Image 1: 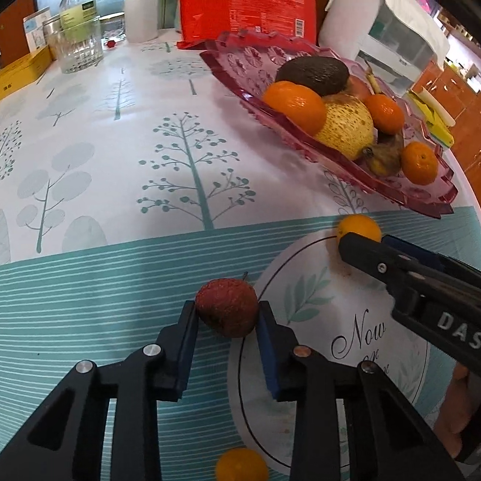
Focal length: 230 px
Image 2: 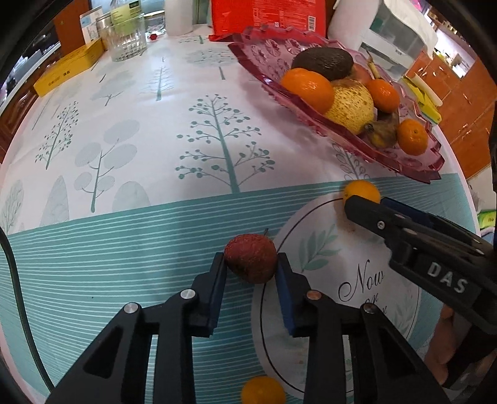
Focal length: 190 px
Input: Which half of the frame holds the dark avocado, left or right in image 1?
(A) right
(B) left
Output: (A) right
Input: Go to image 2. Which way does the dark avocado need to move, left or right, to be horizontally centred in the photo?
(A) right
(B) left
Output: (B) left
